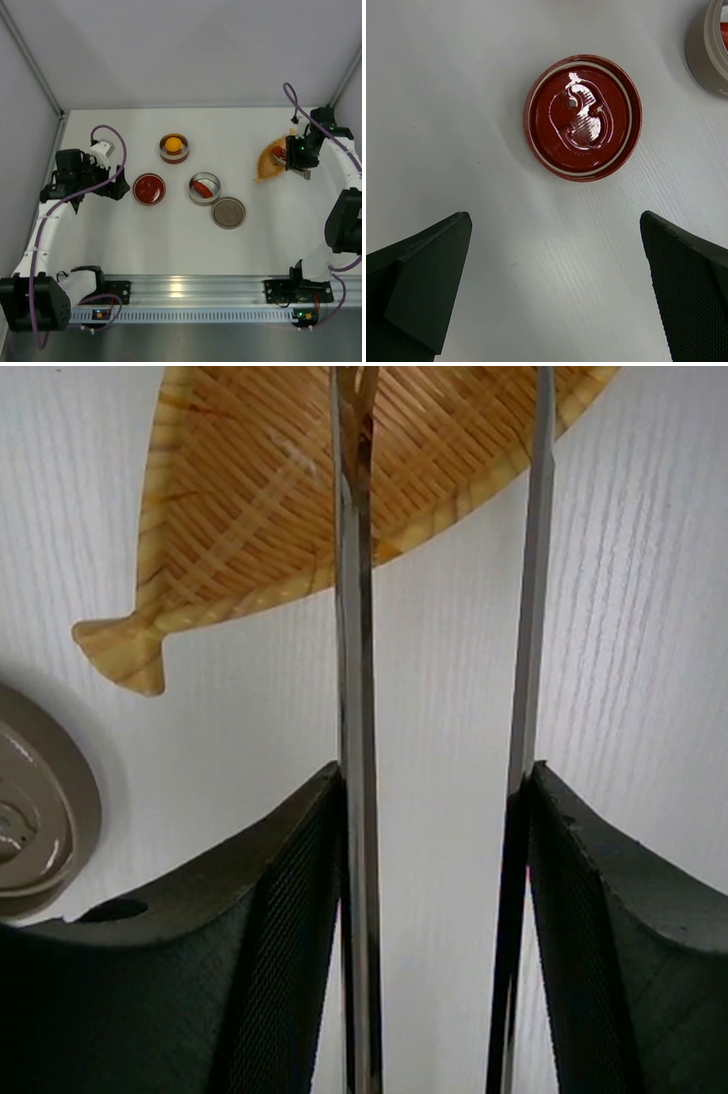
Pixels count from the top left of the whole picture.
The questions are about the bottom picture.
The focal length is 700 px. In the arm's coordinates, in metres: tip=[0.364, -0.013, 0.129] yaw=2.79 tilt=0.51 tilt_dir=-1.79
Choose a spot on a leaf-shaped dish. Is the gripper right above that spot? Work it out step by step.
Leaf-shaped dish: pixel (254, 459)
Where the gripper would land: (458, 626)
Error right in the picture ~ -0.065 m
Error up in the picture ~ 0.057 m
Picture right, in the arm's axes = (cos(yaw), sin(yaw)) = (cos(2.79), sin(2.79)) = (-0.939, 0.344)
Picture up, in the arm's axes = (-sin(yaw), cos(yaw)) = (-0.344, -0.939)
Move = error right * picture right + error up * picture up = -0.065 * (-0.939, 0.344) + 0.057 * (-0.344, -0.939) = (0.041, -0.076) m
New position = tip + move = (0.364, -0.013) + (0.041, -0.076) = (0.405, -0.089) m
Length of the move = sqrt(0.041**2 + (-0.076)**2) = 0.086 m
Lined up (within 0.02 m)? 0.086 >= 0.02, so no
